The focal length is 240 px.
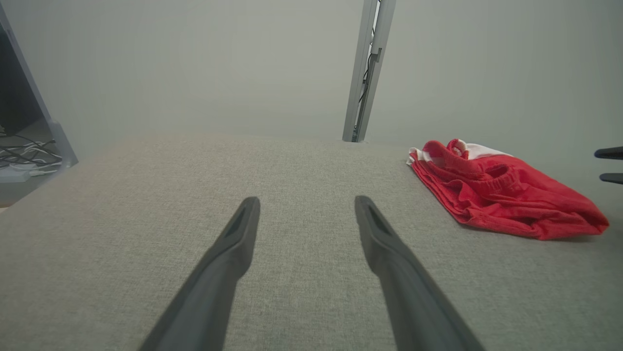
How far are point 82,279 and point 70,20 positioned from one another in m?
0.77

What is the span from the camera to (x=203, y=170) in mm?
312

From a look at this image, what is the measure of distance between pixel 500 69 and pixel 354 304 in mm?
731

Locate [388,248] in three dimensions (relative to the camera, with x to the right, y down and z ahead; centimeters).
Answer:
(2.4, 2.4, 7.4)

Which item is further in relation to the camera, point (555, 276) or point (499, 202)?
point (499, 202)

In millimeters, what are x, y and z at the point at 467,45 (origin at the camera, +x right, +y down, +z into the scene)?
(397, -311, 583)

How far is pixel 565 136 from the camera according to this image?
0.68 m

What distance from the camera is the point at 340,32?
0.58m

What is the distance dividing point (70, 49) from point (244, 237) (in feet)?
2.96

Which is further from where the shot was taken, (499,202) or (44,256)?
(499,202)

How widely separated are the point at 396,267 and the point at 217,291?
50 mm

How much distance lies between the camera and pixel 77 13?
574mm

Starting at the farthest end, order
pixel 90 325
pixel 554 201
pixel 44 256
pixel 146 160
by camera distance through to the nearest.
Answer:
1. pixel 146 160
2. pixel 554 201
3. pixel 44 256
4. pixel 90 325

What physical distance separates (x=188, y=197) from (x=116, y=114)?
0.69 metres

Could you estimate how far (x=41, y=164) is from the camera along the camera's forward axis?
988 mm

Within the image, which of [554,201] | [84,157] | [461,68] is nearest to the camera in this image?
[554,201]

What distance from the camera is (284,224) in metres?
0.23

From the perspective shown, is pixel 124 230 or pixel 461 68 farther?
pixel 461 68

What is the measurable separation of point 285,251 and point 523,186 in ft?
0.84

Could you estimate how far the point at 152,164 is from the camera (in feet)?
1.06

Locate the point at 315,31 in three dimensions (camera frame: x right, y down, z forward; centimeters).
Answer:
(1.4, -34.1, 58.5)

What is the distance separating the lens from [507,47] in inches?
22.69

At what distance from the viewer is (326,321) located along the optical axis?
162 mm
